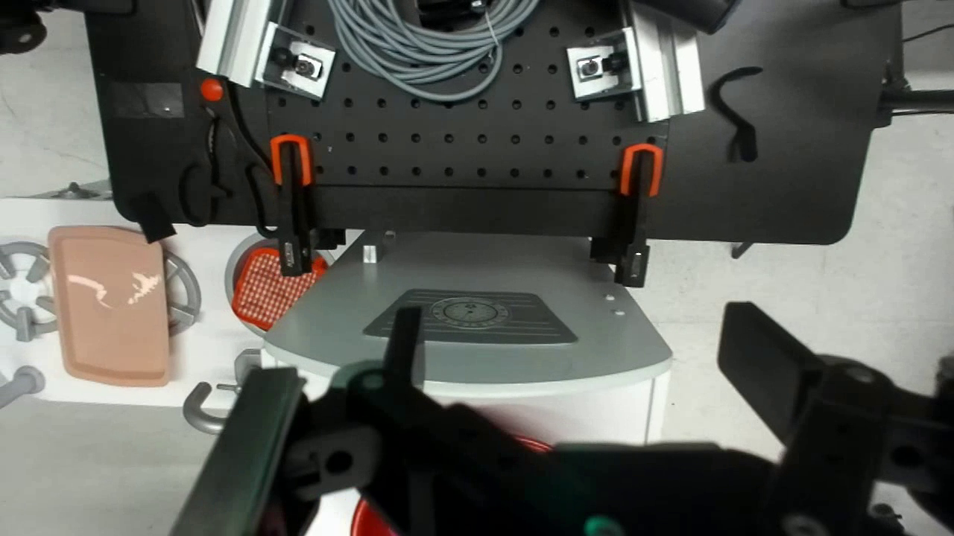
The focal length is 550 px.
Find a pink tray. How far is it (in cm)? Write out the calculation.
Pixel: (116, 313)
Endpoints: (103, 226), (119, 384)
Apparent size = √((119 − 103)² + (384 − 226)²) = 159 px
Physical size ≈ 22.1 cm
Depth = focal length × physical size / apparent size = 550 × 22.1 / 159 = 76.4 cm
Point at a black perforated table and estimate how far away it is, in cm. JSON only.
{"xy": [461, 205], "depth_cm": 43.7}
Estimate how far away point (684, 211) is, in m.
0.439
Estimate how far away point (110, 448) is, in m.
1.353
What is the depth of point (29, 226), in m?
0.719
